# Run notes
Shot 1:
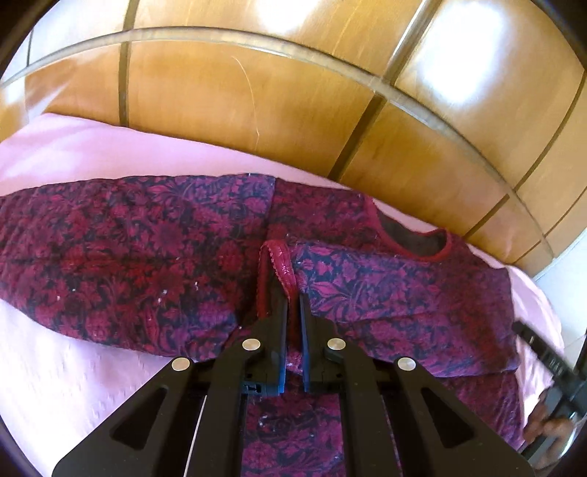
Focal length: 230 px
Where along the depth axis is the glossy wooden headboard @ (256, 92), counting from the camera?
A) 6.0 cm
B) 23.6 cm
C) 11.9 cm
B) 23.6 cm
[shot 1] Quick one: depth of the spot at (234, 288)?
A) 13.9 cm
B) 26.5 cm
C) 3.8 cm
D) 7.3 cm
A) 13.9 cm
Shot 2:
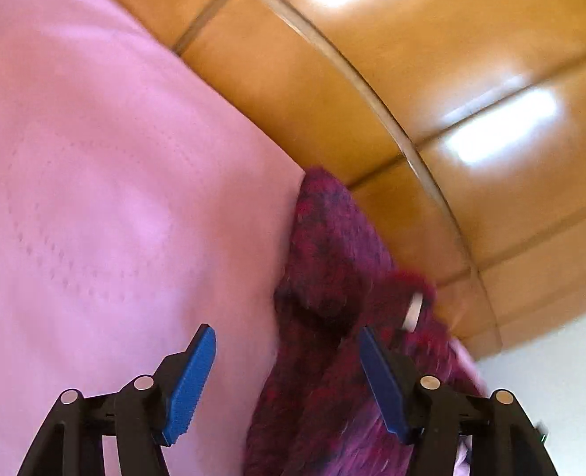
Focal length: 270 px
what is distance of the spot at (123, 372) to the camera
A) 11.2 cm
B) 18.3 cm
A) 11.2 cm
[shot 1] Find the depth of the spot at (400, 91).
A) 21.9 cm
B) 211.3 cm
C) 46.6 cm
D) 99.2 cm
A) 21.9 cm
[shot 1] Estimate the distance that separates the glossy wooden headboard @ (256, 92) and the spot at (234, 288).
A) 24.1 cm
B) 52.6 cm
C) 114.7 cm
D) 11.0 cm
A) 24.1 cm
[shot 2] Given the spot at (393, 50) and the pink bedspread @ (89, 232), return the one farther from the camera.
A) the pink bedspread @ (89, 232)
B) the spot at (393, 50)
B) the spot at (393, 50)
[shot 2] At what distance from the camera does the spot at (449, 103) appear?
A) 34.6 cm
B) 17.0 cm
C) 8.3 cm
A) 34.6 cm
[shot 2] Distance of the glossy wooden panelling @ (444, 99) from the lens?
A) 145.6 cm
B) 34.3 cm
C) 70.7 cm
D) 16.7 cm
B) 34.3 cm
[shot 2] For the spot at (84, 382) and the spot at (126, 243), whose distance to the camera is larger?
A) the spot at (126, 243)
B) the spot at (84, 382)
A) the spot at (126, 243)
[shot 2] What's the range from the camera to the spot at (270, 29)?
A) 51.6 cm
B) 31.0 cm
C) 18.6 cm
B) 31.0 cm
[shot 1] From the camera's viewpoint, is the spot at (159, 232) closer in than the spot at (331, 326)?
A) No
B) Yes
A) No
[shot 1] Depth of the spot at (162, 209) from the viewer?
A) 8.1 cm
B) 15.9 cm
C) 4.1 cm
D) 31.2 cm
B) 15.9 cm
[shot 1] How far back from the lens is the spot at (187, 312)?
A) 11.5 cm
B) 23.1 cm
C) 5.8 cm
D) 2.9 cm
A) 11.5 cm
